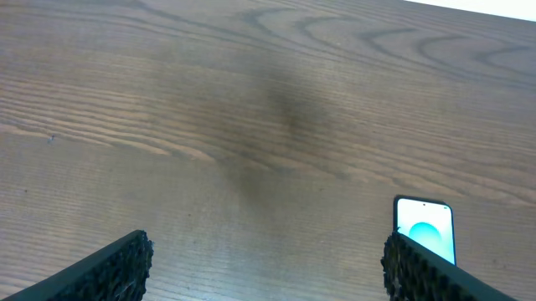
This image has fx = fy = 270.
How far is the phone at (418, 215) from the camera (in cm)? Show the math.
Real size ≈ 8.6 cm
Opposite edges: (394, 201), (454, 236)
Size in the image = √((454 - 394)² + (236 - 201)²) = 69 px
Distance = focal length × real size / size in the image = 270 × 8.6 / 69 = 33.7 cm
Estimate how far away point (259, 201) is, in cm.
35.2
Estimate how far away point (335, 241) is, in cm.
34.1
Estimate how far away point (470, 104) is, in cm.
42.7
